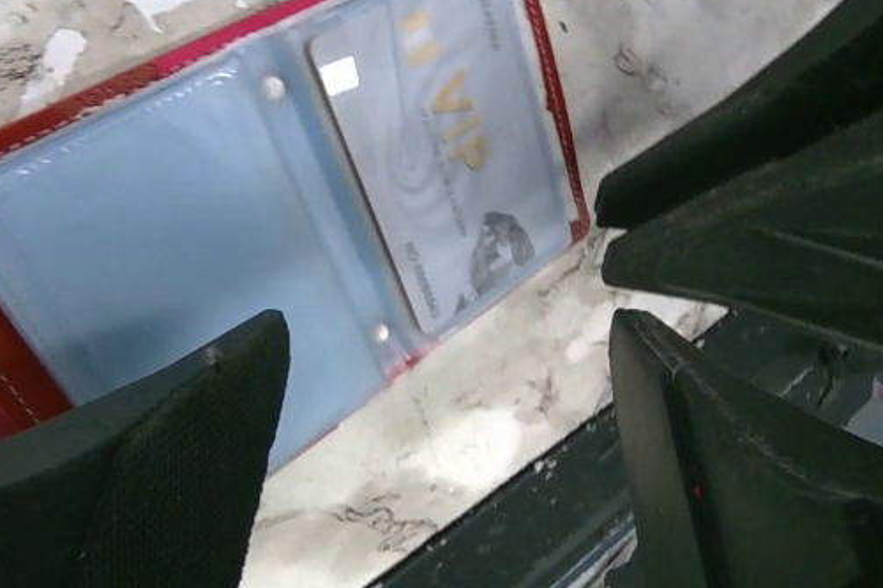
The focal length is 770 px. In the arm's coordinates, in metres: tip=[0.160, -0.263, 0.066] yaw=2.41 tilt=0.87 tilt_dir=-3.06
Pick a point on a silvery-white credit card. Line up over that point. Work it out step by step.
Silvery-white credit card: at (424, 48)
Where the gripper would land: (323, 261)
Gap right in the picture ≈ 0.028 m
Gap up in the picture ≈ 0.049 m
Picture right, in the arm's axes = (cos(yaw), sin(yaw)) = (cos(2.41), sin(2.41)) = (-0.744, 0.668)
Picture up, in the arm's axes = (-sin(yaw), cos(yaw)) = (-0.668, -0.744)
Move = gap right × picture right + gap up × picture up = 0.028 × (-0.744, 0.668) + 0.049 × (-0.668, -0.744) = (-0.054, -0.018) m
Target = tip + move = (0.160, -0.263) + (-0.054, -0.018) = (0.106, -0.281) m
Length of the move = √((-0.054)² + (-0.018)²) = 0.057 m
Lined up to begin with (within 0.02 m)? 0.057 ≥ 0.02, so no
